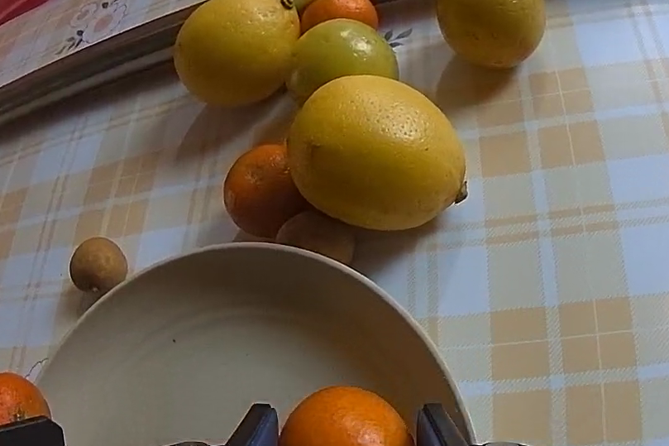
Q1. On a centred gripper, which side is a bumper pad against the white plate at (221, 330) least needed, right or left?
A1. right

Q2. From the middle of the image, which direction, right or left, should a sideways sweep go so that it meets the small brown fruit at (97, 266) on its way to the border?
A2. left

